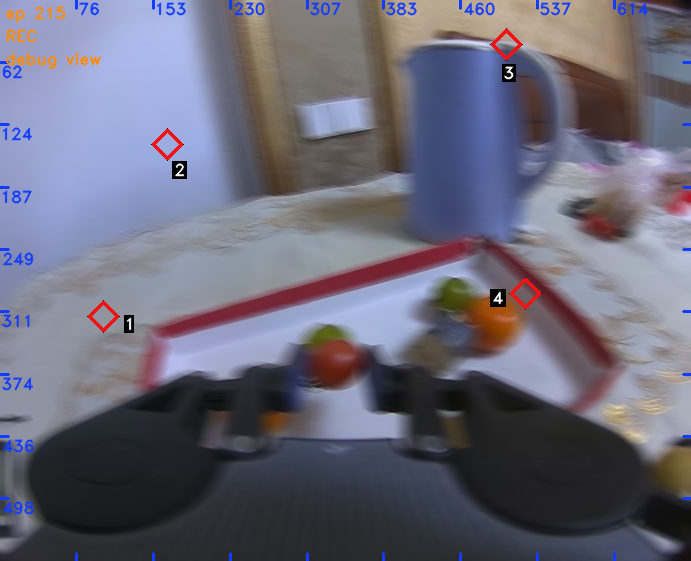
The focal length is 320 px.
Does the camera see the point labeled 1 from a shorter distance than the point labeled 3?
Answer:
No.
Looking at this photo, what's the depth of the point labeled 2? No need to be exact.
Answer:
709 millimeters.
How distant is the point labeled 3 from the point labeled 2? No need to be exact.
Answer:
785 millimeters.
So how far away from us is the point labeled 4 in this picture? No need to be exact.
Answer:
242 millimeters.
